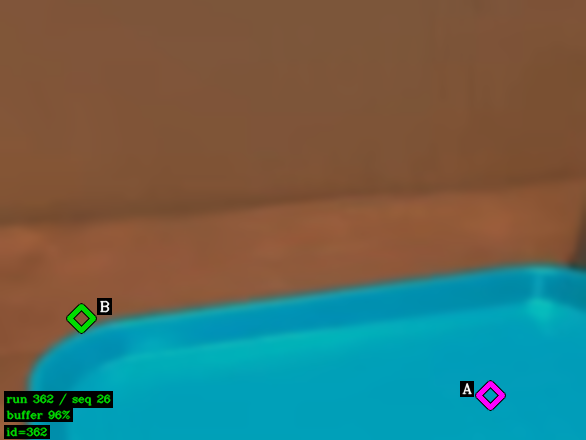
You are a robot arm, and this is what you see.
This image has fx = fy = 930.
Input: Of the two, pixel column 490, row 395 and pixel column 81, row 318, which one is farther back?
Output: pixel column 81, row 318
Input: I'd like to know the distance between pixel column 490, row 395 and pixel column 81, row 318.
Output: 220 millimetres
